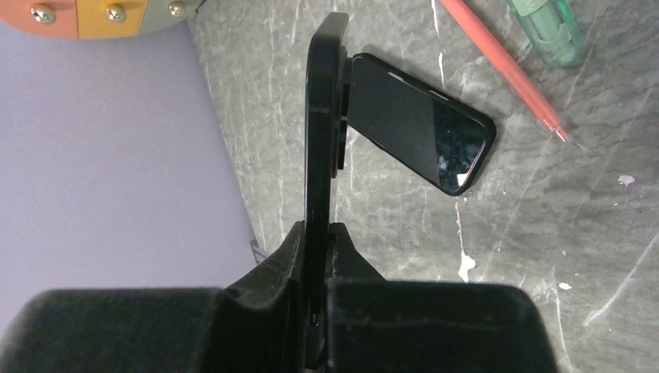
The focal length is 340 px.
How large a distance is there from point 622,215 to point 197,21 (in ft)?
2.061

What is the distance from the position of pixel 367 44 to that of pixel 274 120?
0.718 feet

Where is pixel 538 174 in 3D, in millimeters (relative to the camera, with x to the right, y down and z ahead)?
(144, -7, 238)

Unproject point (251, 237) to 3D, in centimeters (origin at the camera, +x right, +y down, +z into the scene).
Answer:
(-19.0, 11.8, 75.9)

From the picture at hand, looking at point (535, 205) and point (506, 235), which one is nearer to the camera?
point (535, 205)

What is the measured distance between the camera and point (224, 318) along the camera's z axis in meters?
0.033

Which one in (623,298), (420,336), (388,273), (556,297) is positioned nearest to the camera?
(420,336)

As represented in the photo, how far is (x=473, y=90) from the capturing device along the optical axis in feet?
0.827

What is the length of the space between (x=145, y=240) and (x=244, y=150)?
0.249 metres

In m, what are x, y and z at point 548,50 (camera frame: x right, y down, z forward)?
(0.127, -0.080, 0.199)

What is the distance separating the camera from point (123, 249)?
0.598m

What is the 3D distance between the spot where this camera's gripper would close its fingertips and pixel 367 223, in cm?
26.7

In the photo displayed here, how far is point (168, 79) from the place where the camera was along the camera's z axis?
613 millimetres

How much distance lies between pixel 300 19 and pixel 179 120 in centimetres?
37.2

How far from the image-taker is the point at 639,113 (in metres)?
0.185

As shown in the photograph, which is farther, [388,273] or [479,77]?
[388,273]

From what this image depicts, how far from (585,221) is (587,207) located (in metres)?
0.011

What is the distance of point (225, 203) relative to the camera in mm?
711

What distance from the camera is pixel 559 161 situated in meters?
0.224

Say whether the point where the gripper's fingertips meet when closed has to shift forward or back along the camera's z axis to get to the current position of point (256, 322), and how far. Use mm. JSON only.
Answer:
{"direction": "back", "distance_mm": 105}

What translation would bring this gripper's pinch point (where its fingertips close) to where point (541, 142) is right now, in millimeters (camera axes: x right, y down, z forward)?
(146, -48, 80)

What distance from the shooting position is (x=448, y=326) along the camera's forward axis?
3.1 centimetres

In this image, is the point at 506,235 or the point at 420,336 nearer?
the point at 420,336

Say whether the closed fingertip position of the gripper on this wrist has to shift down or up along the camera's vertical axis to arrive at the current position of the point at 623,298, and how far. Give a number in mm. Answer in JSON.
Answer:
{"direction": "down", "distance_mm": 57}

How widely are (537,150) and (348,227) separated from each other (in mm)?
260

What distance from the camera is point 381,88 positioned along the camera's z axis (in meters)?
0.303

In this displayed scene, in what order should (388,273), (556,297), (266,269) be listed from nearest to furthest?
(266,269)
(556,297)
(388,273)
